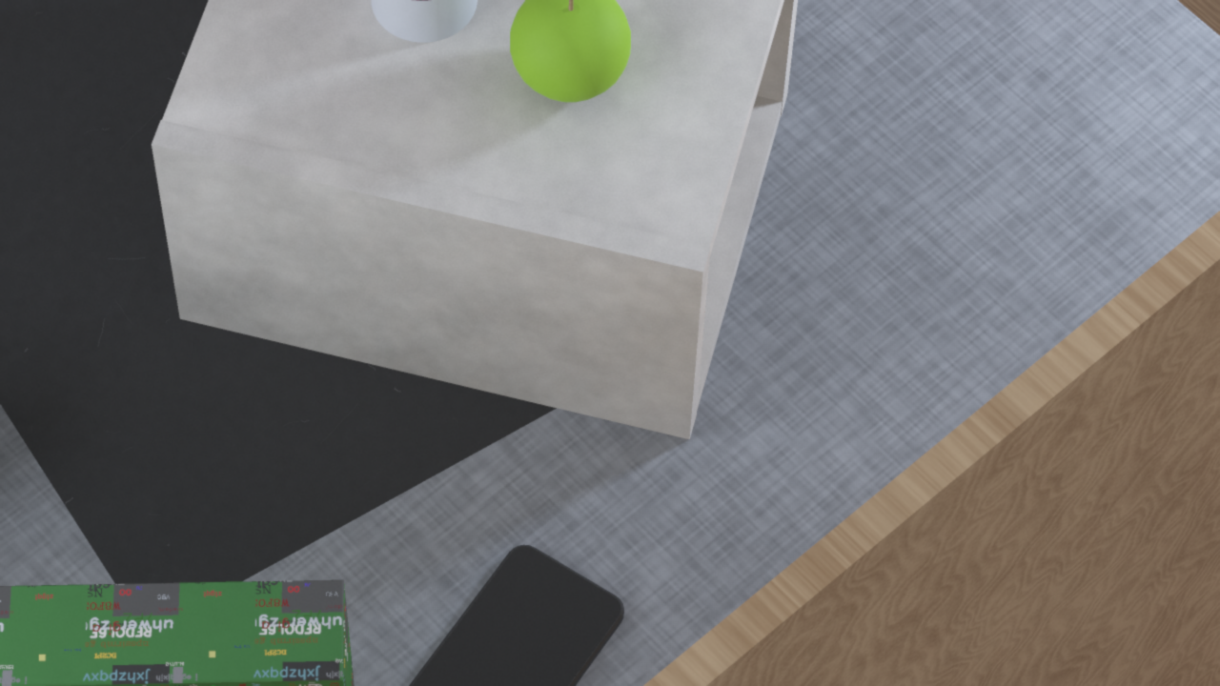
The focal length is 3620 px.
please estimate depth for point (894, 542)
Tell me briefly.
Looks like 1.79 m.

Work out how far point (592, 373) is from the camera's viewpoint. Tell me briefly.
The camera is 2.08 m from point (592, 373).

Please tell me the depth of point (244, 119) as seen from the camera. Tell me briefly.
Somewhere near 2.00 m.

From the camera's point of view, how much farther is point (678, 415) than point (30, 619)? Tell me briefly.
Estimated 0.34 m.

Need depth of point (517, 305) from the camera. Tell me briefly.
About 2.04 m.

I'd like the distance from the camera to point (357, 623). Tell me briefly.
It's roughly 2.05 m from the lens.

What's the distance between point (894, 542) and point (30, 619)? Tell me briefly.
Roughly 0.42 m.

